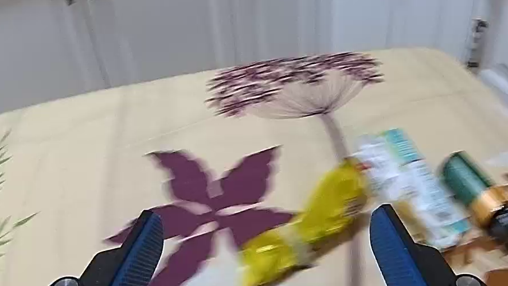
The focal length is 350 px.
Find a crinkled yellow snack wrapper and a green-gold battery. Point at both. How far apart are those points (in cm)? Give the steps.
Crinkled yellow snack wrapper: pixel (278, 251), depth ≈ 17.4 cm
Green-gold battery: pixel (485, 200), depth ≈ 18.0 cm
Difference in the image plane ≈ 12.8 cm
Depth difference = 18.0 − 17.4 = 0.6 cm
Total distance = √(difference in the image plane² + depth difference²) = √(12.8² + 0.6²) = 12.8 cm
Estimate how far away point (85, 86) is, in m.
1.004
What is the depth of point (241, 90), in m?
0.319
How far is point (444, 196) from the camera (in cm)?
20.0
